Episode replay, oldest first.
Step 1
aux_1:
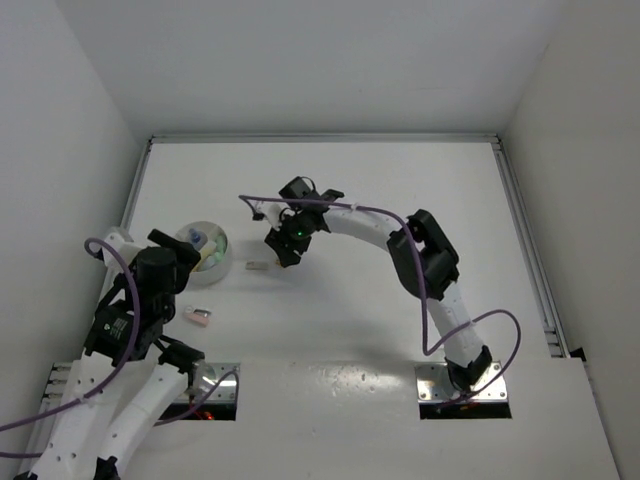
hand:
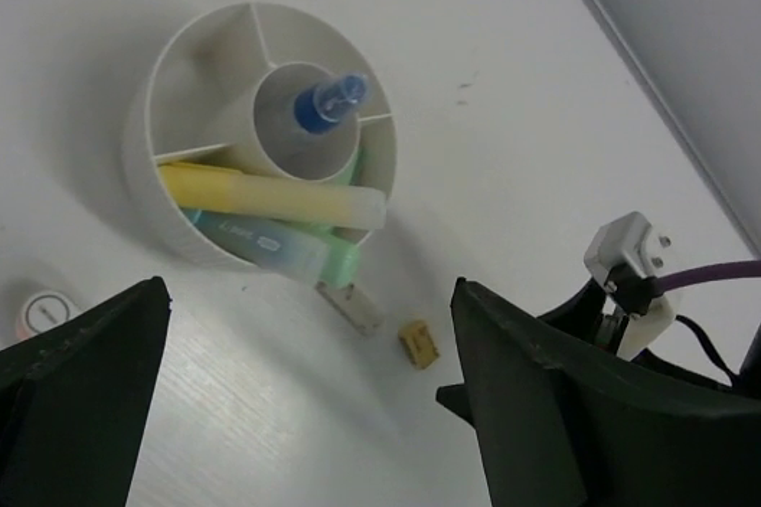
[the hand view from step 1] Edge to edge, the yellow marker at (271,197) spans 2 centimeters.
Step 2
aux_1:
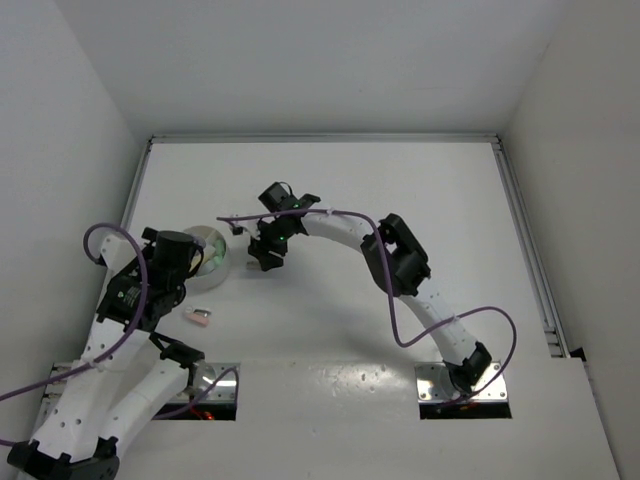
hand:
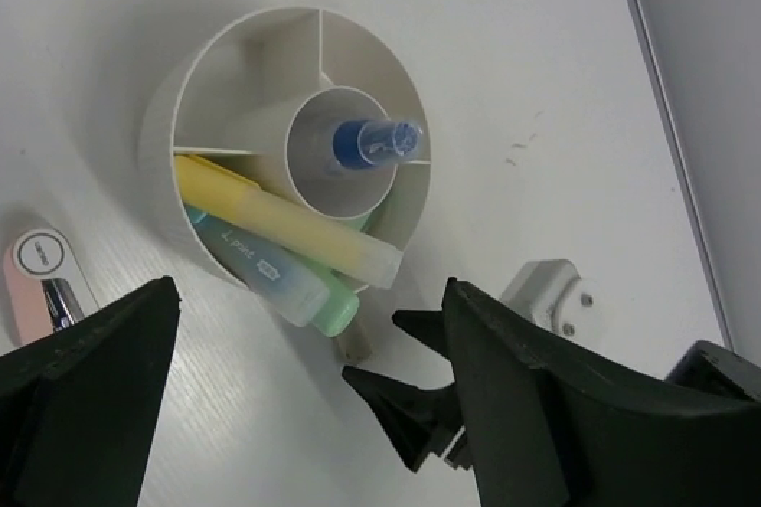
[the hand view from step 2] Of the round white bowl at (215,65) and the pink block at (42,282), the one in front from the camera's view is the pink block.
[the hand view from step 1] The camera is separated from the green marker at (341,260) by 27 centimeters.
